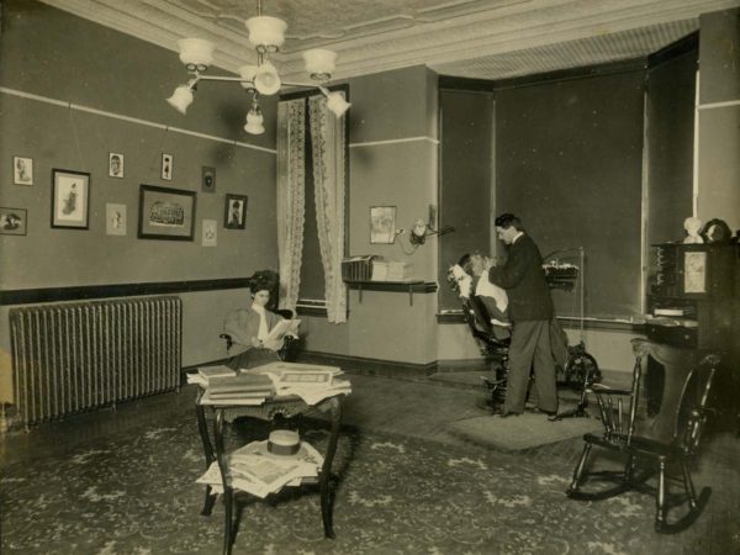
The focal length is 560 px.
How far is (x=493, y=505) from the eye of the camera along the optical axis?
3.39 metres

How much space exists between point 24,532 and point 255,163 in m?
5.24

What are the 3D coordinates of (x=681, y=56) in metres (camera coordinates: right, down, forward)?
(3.27, -2.32, 5.91)

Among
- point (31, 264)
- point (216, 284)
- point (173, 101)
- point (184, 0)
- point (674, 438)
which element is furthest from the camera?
point (216, 284)

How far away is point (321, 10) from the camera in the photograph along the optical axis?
20.0 ft

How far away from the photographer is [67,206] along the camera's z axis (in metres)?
5.17

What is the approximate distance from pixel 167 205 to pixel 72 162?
112 cm

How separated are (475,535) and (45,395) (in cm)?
384

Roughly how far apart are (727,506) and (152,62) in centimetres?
630

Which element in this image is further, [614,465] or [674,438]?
[614,465]

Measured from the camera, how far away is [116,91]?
5.58 m

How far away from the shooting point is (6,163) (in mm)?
4715

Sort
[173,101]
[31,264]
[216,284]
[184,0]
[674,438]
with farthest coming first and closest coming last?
[216,284], [184,0], [31,264], [173,101], [674,438]

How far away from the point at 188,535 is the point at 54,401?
2621mm

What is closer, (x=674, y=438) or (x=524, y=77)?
(x=674, y=438)

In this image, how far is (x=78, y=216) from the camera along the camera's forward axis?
527 centimetres

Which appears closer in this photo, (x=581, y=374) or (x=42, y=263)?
(x=42, y=263)

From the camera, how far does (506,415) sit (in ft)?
17.1

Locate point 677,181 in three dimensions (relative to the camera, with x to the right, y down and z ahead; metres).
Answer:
(3.30, -1.02, 6.04)

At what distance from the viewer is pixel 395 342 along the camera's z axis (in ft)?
22.8

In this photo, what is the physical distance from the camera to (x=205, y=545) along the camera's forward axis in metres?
2.92

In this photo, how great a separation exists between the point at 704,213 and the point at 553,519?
3.62m

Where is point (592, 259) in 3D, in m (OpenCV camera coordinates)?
(2.71, -0.22, 6.85)
